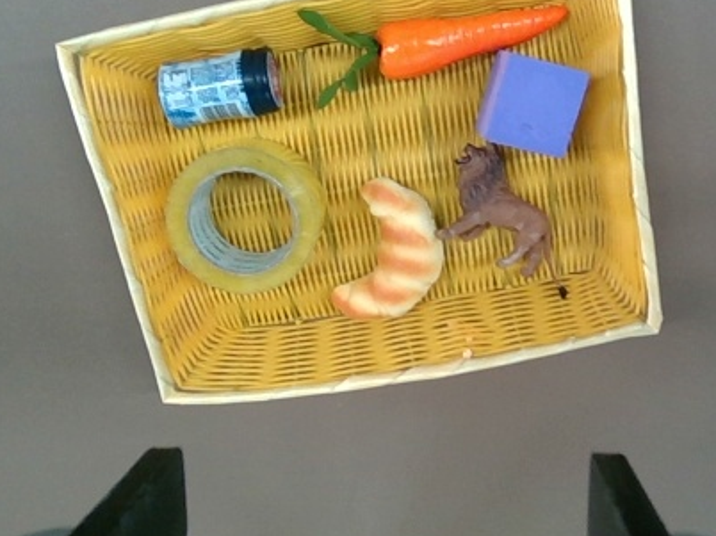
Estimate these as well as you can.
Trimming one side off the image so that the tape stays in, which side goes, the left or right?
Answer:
Right.
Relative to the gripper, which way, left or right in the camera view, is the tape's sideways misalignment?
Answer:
Left.
